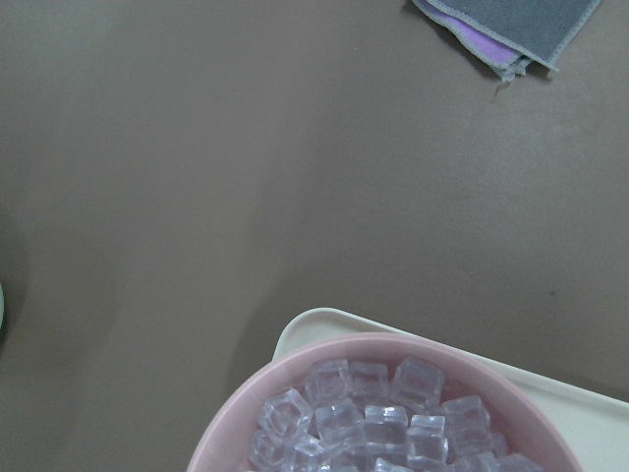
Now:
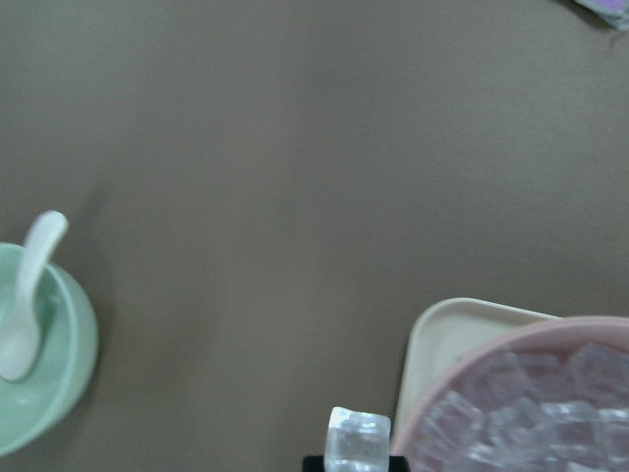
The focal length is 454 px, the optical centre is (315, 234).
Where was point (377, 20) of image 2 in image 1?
[293, 48]
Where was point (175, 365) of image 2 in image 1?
[72, 346]
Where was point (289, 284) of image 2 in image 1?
[183, 282]
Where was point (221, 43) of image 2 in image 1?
[152, 54]
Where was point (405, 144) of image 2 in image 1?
[302, 163]
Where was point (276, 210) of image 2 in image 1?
[181, 213]
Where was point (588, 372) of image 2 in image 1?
[404, 381]
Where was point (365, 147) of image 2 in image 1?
[266, 163]
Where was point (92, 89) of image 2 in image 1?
[31, 85]
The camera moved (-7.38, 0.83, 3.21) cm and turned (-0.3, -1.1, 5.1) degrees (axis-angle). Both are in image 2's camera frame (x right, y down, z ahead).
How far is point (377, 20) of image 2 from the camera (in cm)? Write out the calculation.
In image 1: (293, 48)
Lens distortion: small
Corrected for the turn = (293, 48) rotated by (0.3, 1.1, -5.1) degrees = (285, 48)
Disparity in x = 285 - 377 = -92 px
Pixels from centre = 285 - 315 = -30 px
Depth = (focal length * move right - pixels from centre * move ahead) / disparity = (454 * (-7.38) - (-30) * 3.21) / (-92) = (-3350.52 - (-96.3)) / (-92) = -3254.22 / (-92) = 35.4 cm
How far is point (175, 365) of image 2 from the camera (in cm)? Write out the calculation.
In image 1: (72, 346)
Lens distortion: small
Corrected for the turn = (72, 346) rotated by (0.3, 1.1, -5.1) degrees = (94, 363)
Disparity in x = 94 - 175 = -81 px
Pixels from centre = 94 - 315 = -221 px
Depth = (focal length * move right - pixels from centre * move ahead) / disparity = (454 * (-7.38) - (-221) * 3.21) / (-81) = (-3350.52 - (-709.41)) / (-81) = -2641.11 / (-81) = 32.6 cm
